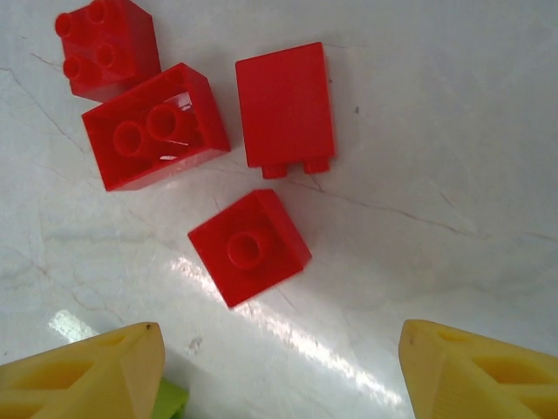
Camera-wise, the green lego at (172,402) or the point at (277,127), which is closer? the point at (277,127)
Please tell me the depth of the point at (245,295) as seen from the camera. 12.0 centimetres
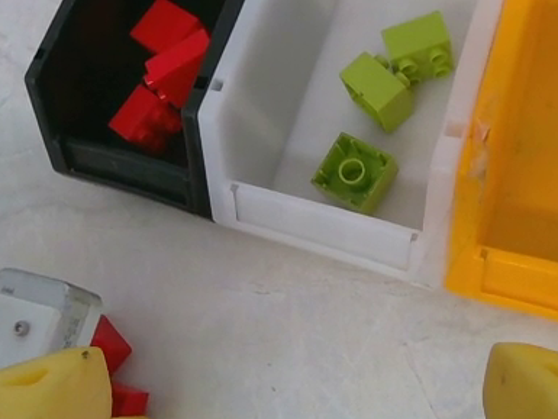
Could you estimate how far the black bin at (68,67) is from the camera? 32.8 centimetres
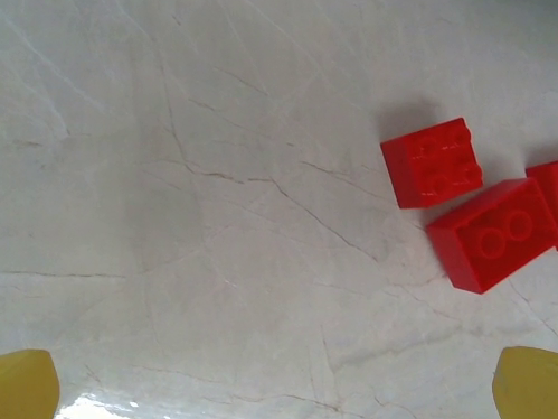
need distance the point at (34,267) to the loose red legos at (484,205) 18.2 centimetres
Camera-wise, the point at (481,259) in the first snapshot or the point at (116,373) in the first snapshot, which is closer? the point at (116,373) in the first snapshot
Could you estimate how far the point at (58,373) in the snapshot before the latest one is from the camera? 8.2 centimetres
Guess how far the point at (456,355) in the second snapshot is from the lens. 27.3 centimetres
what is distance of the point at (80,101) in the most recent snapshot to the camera 16.8 centimetres
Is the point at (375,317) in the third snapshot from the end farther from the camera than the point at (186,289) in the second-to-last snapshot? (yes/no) no
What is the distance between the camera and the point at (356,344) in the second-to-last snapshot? 29.1 centimetres
